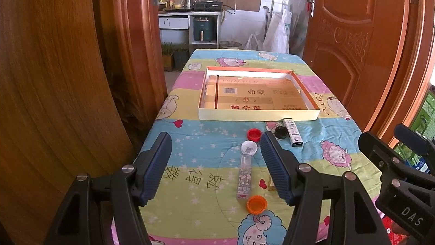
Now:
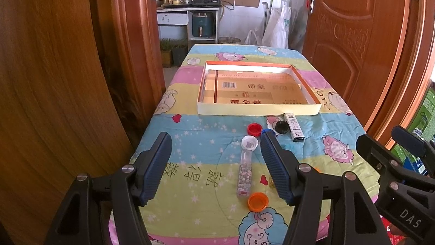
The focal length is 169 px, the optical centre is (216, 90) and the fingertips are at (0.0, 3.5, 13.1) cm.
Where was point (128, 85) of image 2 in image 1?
[131, 88]
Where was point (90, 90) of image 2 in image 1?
[94, 94]
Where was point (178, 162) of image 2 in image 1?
[179, 165]
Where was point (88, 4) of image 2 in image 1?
[91, 8]
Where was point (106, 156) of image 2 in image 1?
[107, 158]
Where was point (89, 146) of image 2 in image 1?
[92, 149]
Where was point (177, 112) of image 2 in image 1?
[179, 117]
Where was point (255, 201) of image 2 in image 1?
[254, 204]
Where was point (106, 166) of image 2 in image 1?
[107, 167]
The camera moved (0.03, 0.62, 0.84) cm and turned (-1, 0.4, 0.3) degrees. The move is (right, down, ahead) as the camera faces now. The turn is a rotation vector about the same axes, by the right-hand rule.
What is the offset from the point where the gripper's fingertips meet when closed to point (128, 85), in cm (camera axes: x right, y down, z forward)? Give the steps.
In image 1: (131, 88)
Lens distortion: too large to triangulate
Estimated depth ~ 30.3 cm
Right of the camera ~ -17.5 cm
Down from the camera ~ -1.0 cm
From the fingertips = (right, down, depth) - fingertips = (-17.5, -1.0, 30.3) - (0.0, 3.5, 13.1) = (-17.5, -4.5, 17.2) cm
Between the fingers? no
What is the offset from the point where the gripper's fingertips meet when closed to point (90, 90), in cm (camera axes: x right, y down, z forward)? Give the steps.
In image 1: (94, 94)
Lens distortion: too large to triangulate
Estimated depth ~ 18.6 cm
Right of the camera ~ -17.5 cm
Down from the camera ~ 0.1 cm
From the fingertips = (right, down, depth) - fingertips = (-17.5, 0.1, 18.6) - (0.0, 3.5, 13.1) = (-17.5, -3.4, 5.5) cm
Between the fingers? no
